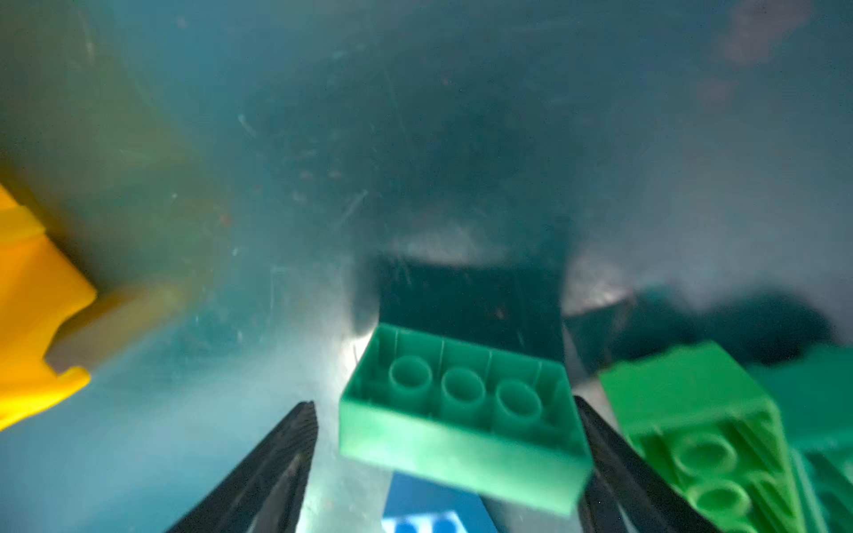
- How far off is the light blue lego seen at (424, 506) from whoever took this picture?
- From where the picture was taken, the light blue lego seen at (424, 506) is about 11.0 cm away.
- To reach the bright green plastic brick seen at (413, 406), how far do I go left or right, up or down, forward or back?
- The fingertips will meet the bright green plastic brick seen at (413, 406) after a gripper-frame move of 0.3 cm to the left, 1.9 cm up and 1.0 cm back.
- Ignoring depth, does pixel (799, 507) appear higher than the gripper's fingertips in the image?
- No.
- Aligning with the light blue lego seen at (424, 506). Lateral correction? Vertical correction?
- To point right at the light blue lego seen at (424, 506), I need to shift 0.0 cm to the right and 4.0 cm down.
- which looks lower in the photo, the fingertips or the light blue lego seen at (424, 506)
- In the photo, the light blue lego seen at (424, 506) appears lower than the fingertips.
